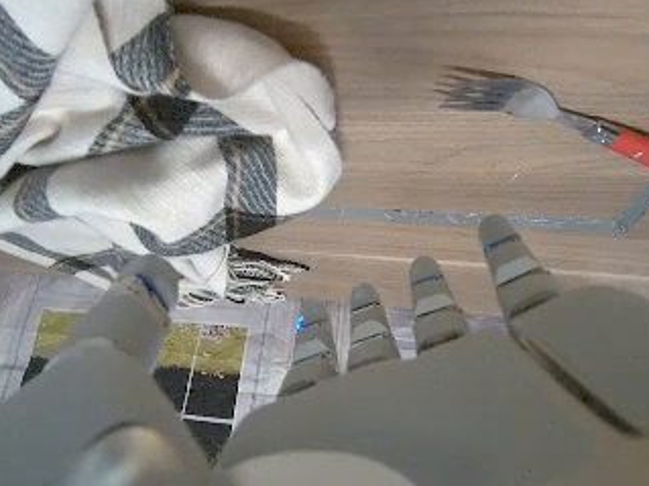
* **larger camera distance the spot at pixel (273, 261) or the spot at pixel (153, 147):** The spot at pixel (273, 261).
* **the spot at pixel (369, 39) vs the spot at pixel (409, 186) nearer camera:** The spot at pixel (369, 39).
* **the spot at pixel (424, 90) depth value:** 0.270 metres.
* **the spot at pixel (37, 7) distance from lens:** 0.202 metres.
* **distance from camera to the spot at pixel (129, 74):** 0.224 metres.
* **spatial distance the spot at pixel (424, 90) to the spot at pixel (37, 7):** 0.199 metres.
